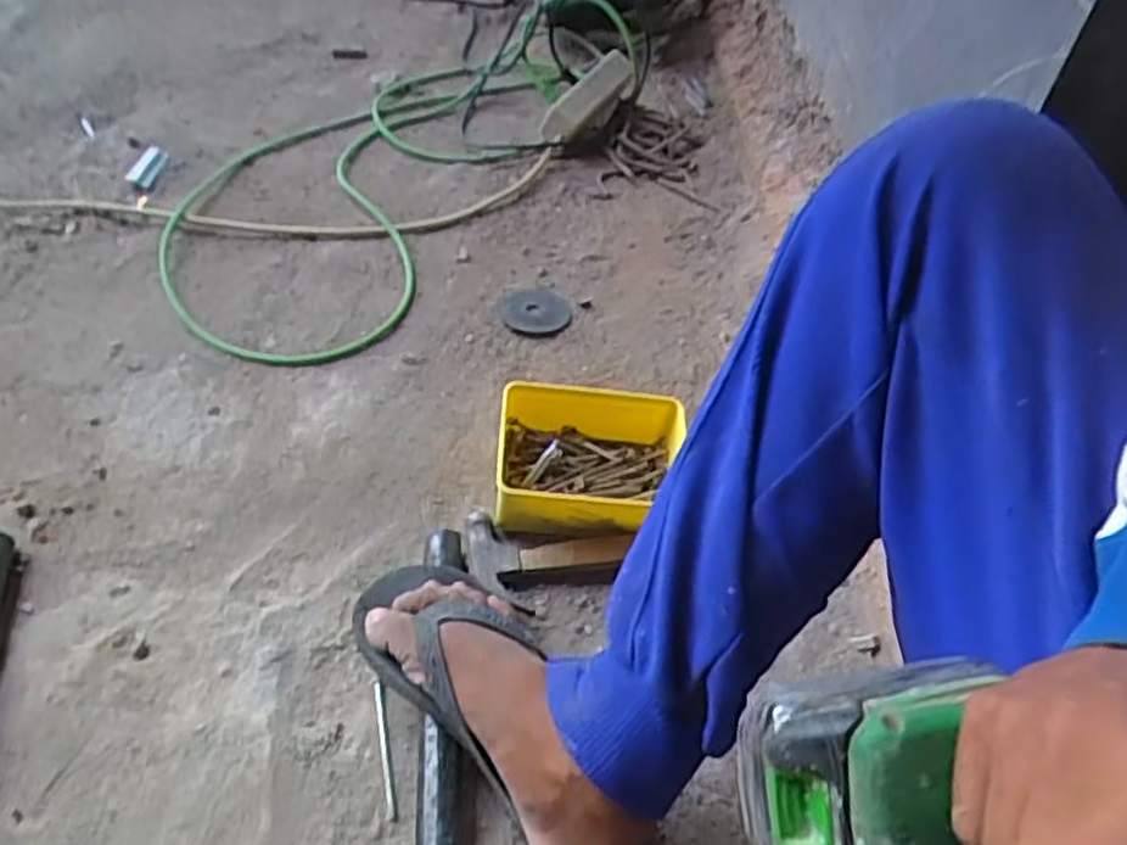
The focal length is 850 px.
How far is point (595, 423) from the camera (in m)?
0.684
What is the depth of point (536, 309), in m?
0.890
